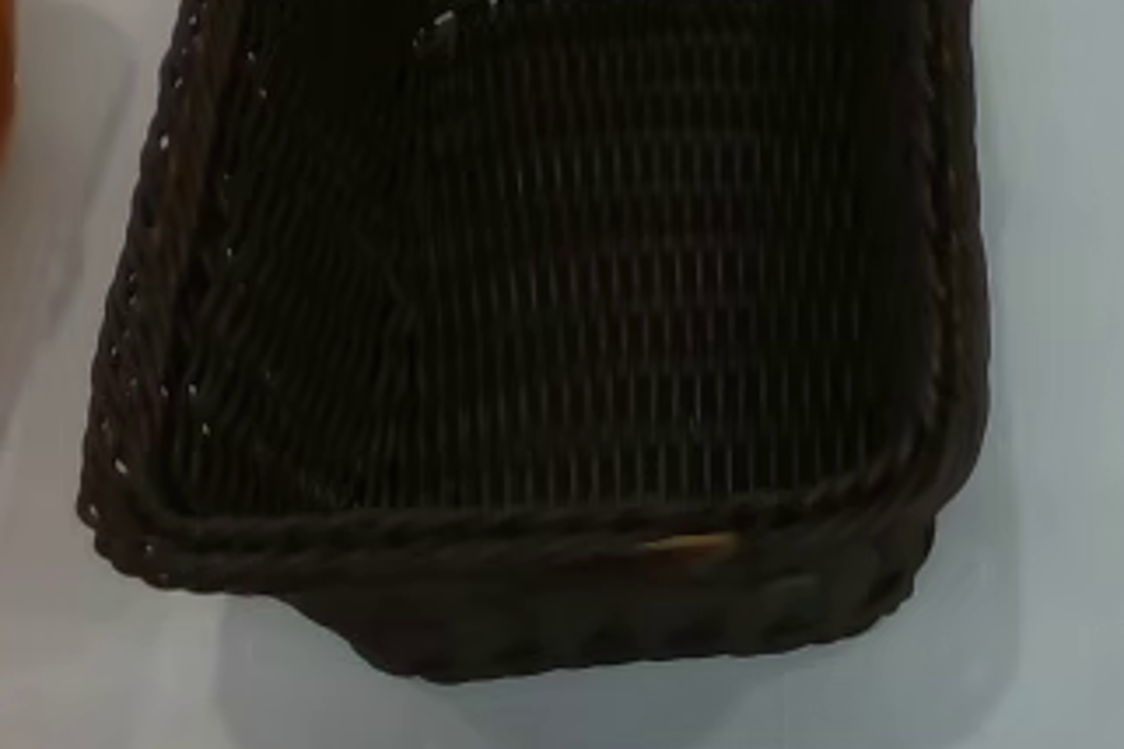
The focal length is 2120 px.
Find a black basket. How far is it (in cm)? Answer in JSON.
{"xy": [576, 152], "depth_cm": 59.0}
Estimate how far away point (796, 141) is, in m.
0.59
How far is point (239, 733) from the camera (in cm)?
50.8
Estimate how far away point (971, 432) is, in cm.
43.8
